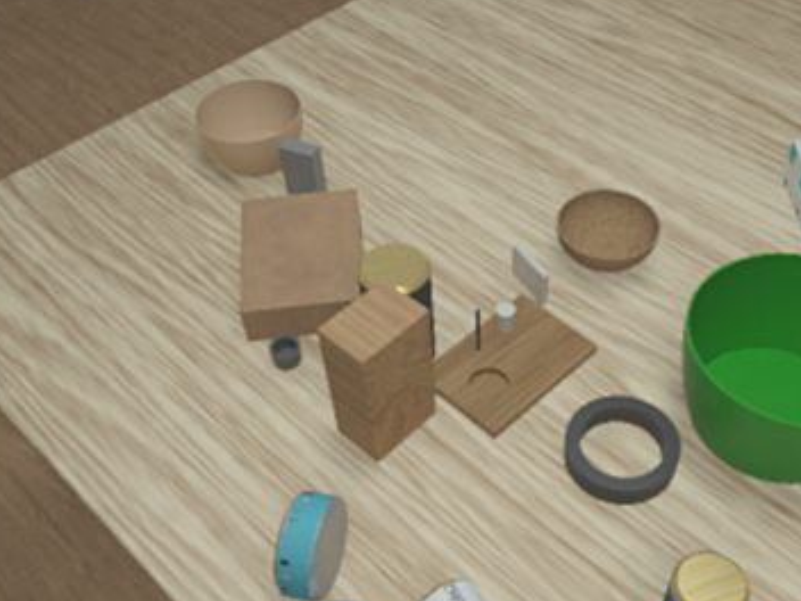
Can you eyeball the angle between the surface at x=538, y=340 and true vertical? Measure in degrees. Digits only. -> 90
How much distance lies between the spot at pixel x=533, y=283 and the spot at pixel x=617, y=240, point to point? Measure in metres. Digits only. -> 0.126
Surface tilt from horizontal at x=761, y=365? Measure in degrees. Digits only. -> 0
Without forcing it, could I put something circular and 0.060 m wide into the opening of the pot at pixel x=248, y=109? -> yep
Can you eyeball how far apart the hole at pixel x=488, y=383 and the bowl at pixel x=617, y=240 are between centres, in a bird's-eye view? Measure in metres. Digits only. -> 0.223
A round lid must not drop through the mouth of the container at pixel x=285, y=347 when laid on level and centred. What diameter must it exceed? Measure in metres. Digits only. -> 0.023
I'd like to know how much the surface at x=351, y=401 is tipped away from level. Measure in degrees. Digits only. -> 90
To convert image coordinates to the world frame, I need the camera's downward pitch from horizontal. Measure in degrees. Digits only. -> 46
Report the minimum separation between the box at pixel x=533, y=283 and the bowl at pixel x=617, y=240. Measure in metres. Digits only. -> 0.039
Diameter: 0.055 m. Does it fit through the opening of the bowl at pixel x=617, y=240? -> yep
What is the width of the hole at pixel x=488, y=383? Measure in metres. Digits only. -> 0.039
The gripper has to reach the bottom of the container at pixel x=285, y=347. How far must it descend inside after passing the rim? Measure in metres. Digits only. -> 0.015
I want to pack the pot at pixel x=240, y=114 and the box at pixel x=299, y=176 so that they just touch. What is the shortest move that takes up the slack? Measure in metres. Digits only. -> 0.015
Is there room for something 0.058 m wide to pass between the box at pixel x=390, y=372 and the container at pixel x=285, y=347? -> yep
